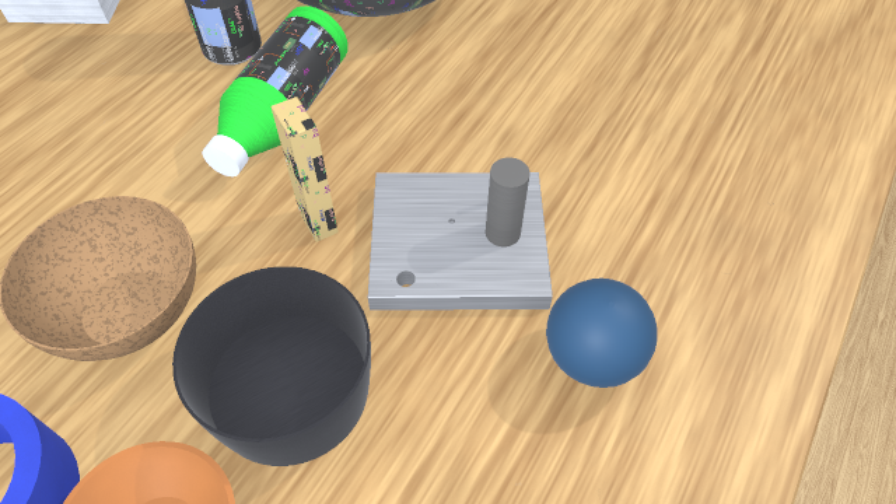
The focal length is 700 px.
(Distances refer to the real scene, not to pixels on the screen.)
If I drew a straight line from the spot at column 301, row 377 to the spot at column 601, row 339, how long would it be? 18.6 centimetres
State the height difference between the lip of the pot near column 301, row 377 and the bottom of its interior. 4.9 centimetres
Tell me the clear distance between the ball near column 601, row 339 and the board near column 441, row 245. 1.4 centimetres
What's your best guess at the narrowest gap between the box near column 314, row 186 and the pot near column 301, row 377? 5.9 centimetres
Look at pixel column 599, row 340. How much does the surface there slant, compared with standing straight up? 51°
